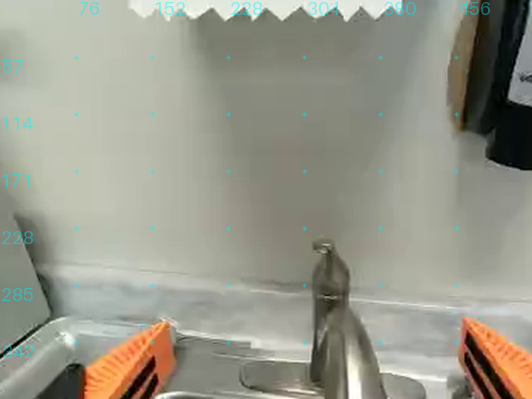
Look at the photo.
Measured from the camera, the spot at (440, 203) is 0.468 m away.
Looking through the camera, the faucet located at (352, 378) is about 0.248 m away.
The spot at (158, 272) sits 0.632 m from the camera.
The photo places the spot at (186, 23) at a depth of 0.496 m.
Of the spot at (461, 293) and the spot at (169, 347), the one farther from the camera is the spot at (461, 293).
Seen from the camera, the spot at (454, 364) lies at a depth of 0.479 m.
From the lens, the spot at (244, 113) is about 0.511 m away.
